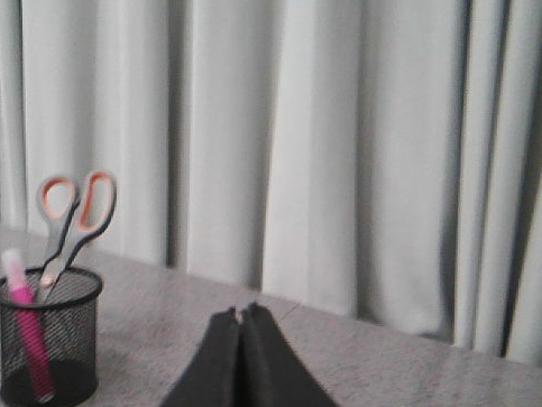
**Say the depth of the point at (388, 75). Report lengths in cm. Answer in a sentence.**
From where the picture was taken, the point at (388, 75) is about 66.4cm away.

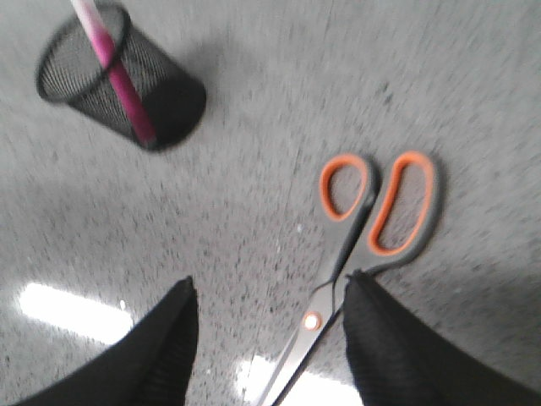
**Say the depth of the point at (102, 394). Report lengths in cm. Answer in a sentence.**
From where the picture was taken, the point at (102, 394) is about 6.4cm away.

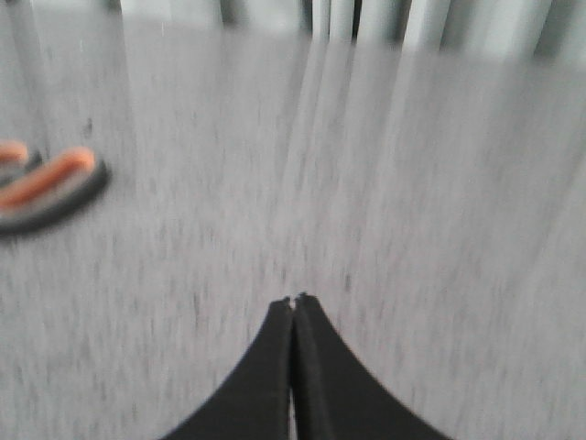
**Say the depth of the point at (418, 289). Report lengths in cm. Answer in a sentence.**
From where the picture was taken, the point at (418, 289) is about 21.2cm away.

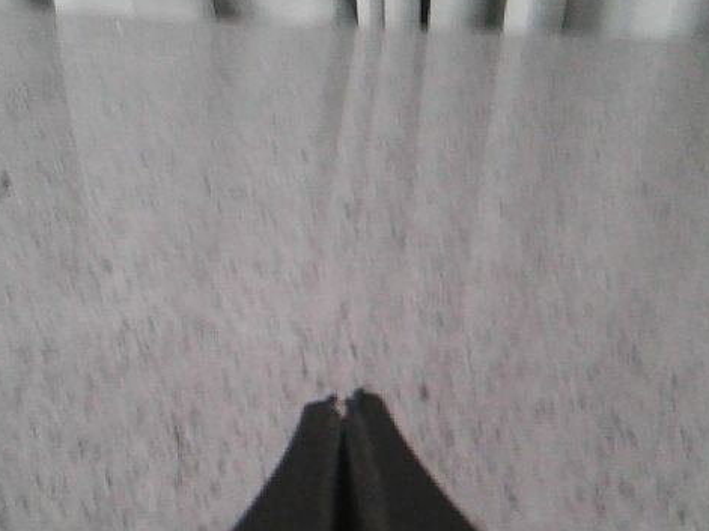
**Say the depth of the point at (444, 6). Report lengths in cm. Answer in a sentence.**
From where the picture was taken, the point at (444, 6) is about 57.2cm away.

